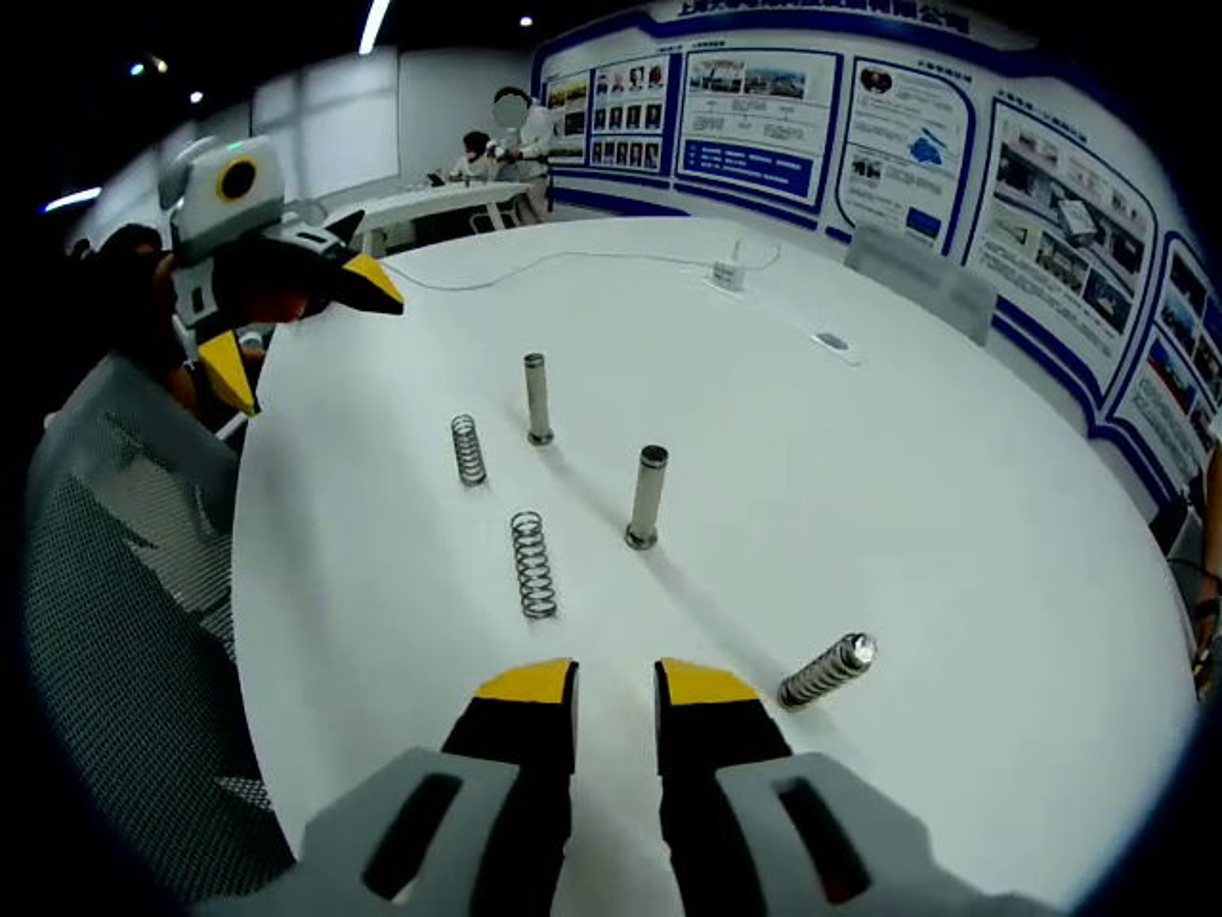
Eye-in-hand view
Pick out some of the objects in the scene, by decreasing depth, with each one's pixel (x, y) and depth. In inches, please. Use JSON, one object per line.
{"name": "white desk", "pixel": [411, 205], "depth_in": 58.9}
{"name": "white power adapter", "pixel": [728, 274], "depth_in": 18.5}
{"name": "metal pin", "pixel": [541, 432], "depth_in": 9.6}
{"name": "white desk", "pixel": [617, 467], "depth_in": 9.3}
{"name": "metal spring", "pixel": [468, 455], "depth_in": 9.2}
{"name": "metal pin", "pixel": [640, 533], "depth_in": 7.6}
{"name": "metal spring", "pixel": [537, 593], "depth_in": 7.0}
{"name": "metal pin", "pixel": [846, 660], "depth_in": 4.2}

